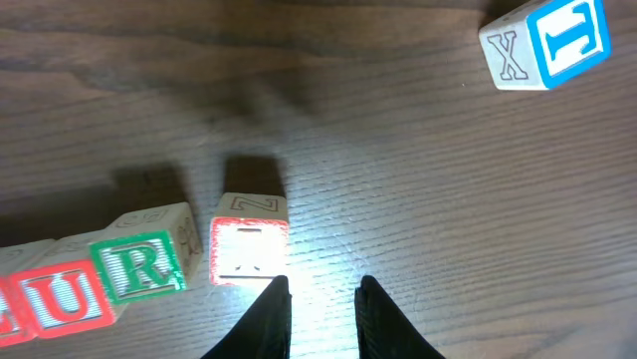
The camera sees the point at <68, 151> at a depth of 14 cm.
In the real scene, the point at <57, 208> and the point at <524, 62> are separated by 21 cm, point to point.
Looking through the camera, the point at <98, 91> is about 13 cm away.
